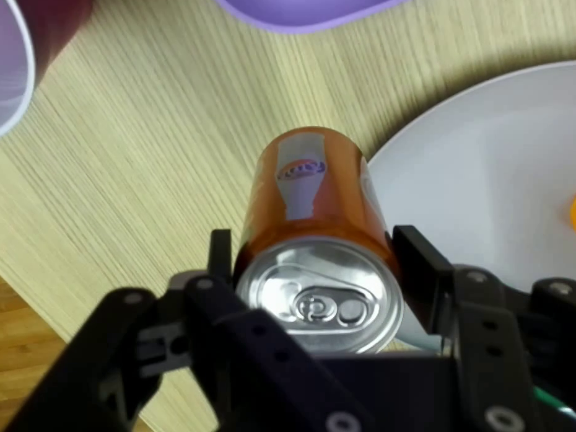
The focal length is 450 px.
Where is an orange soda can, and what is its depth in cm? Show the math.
Position in the image: (315, 268)
Edge pixels: (238, 256), (385, 232)
Size in the image = √((385 − 238)² + (256 − 232)²) = 149 px
Physical size ≈ 4.9 cm
Depth = focal length × physical size ÷ size in the image = 450 × 4.9 ÷ 149 = 14.8 cm
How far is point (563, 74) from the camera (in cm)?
26.5
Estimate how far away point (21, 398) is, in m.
1.889
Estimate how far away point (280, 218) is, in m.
0.146
